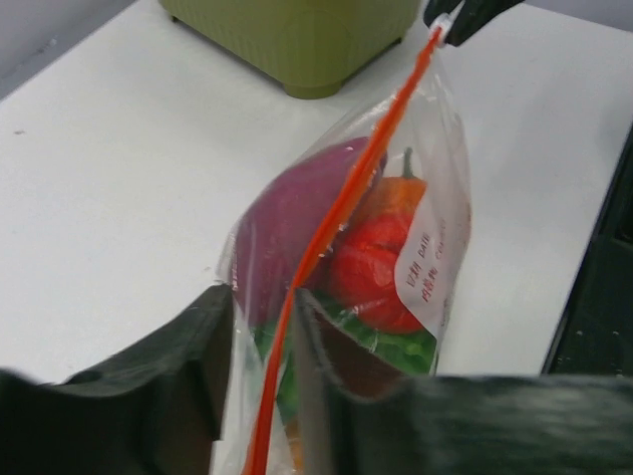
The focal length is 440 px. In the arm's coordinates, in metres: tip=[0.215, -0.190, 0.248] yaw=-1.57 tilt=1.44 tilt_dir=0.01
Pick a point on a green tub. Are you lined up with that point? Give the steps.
Green tub: pixel (308, 40)
Where the gripper would land, going straight down: (287, 422)
Error right in the picture ≈ 0.027 m
Error up in the picture ≈ 0.368 m
Picture right, in the arm's axes = (cos(yaw), sin(yaw)) = (cos(-1.57), sin(-1.57)) = (0.001, -1.000)
Picture up, in the arm's axes = (-sin(yaw), cos(yaw)) = (1.000, 0.001)
Move = error right × picture right + error up × picture up = 0.027 × (0.001, -1.000) + 0.368 × (1.000, 0.001) = (0.368, -0.027) m
Goal = tip + move = (0.215, -0.190) + (0.368, -0.027) = (0.583, -0.217) m
Distance to move = √(0.368² + (-0.027)²) = 0.369 m
Lined up (within 0.02 m)? 0.369 ≥ 0.02, so no
